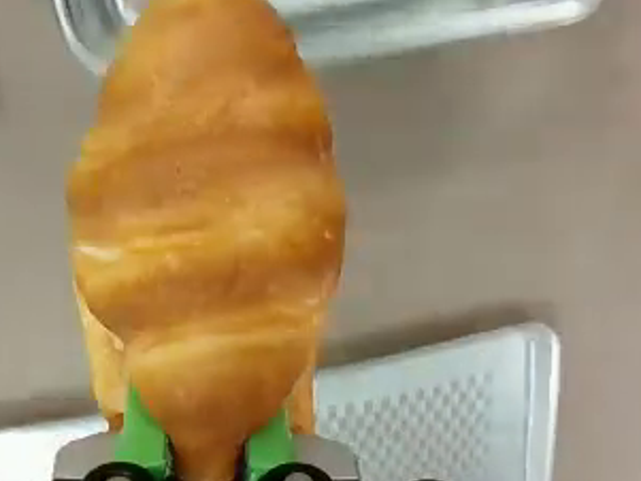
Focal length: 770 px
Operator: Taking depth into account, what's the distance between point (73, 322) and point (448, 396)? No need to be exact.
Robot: ~171mm
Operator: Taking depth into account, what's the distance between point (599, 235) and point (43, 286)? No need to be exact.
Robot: ~241mm
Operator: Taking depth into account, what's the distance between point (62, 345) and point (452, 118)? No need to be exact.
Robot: ~184mm
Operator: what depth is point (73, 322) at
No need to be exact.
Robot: ~303mm
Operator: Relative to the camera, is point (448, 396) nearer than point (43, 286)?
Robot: no
